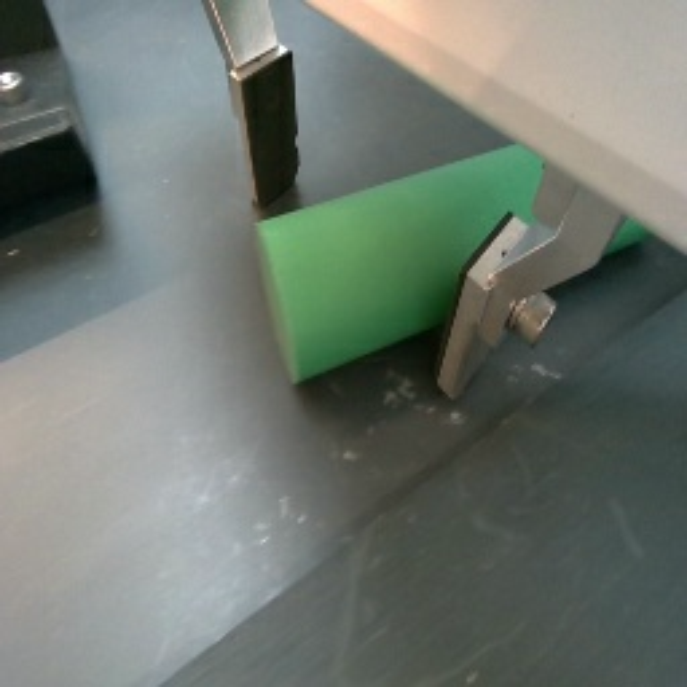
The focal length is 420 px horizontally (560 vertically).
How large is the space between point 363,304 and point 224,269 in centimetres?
6.0

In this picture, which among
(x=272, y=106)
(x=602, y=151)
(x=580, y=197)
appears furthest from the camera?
(x=272, y=106)

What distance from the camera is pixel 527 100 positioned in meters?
0.07

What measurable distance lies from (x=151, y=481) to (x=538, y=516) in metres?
0.10

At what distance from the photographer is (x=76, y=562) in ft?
0.35

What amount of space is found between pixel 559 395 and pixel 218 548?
3.95 inches

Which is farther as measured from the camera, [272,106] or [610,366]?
[272,106]

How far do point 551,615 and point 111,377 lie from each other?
12.7cm

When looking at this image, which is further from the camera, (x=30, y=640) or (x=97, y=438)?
(x=97, y=438)

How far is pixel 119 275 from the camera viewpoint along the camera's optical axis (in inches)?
5.89

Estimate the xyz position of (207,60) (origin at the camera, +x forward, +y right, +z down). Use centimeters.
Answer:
(21.2, -6.5, -10.8)

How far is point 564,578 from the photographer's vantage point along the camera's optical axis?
0.07 metres

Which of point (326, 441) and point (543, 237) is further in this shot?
point (326, 441)

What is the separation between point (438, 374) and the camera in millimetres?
126

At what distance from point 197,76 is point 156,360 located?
12.5 centimetres

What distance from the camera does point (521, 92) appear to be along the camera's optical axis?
6.6 centimetres

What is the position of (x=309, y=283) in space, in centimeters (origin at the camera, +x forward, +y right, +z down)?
(11.5, -0.7, -1.2)

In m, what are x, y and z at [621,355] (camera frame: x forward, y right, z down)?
(0.126, 0.086, 0.003)

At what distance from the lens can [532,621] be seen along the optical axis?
7.1cm

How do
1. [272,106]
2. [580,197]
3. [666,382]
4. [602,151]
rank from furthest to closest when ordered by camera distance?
[272,106]
[666,382]
[580,197]
[602,151]

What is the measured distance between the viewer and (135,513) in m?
0.11

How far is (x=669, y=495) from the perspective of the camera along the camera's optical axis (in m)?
0.08

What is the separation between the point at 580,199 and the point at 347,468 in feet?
0.26
